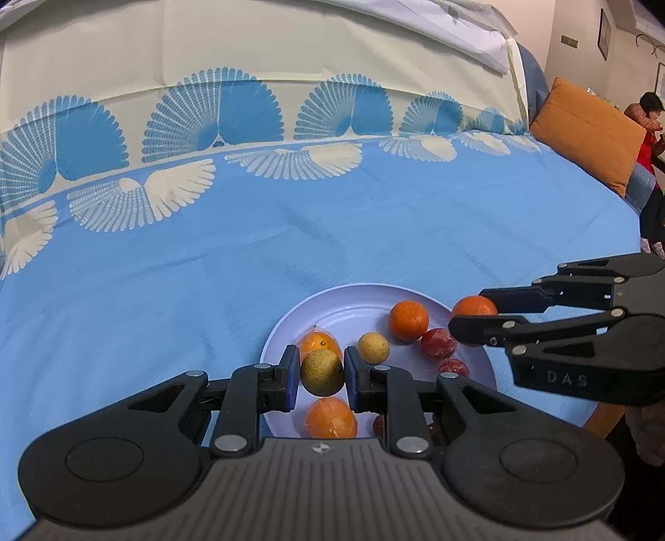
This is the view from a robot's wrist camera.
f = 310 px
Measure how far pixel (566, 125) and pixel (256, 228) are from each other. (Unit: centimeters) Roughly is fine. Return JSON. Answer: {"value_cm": 140}
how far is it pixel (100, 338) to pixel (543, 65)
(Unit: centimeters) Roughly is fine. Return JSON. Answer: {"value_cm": 194}
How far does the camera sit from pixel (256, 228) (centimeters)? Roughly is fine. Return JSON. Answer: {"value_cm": 39}
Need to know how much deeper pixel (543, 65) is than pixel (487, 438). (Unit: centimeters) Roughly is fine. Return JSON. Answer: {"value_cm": 94}
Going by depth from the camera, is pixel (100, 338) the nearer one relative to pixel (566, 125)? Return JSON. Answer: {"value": true}
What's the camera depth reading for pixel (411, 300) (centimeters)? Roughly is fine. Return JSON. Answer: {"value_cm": 30}
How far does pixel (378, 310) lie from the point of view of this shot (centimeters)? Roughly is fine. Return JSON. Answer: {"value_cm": 30}
